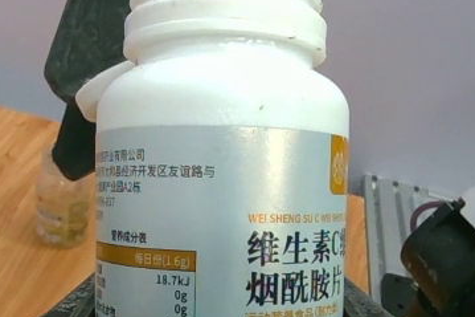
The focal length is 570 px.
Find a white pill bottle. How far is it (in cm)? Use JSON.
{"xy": [218, 114], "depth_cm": 9.0}
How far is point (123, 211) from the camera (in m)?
0.098
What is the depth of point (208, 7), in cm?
9.4
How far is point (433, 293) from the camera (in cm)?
45.7
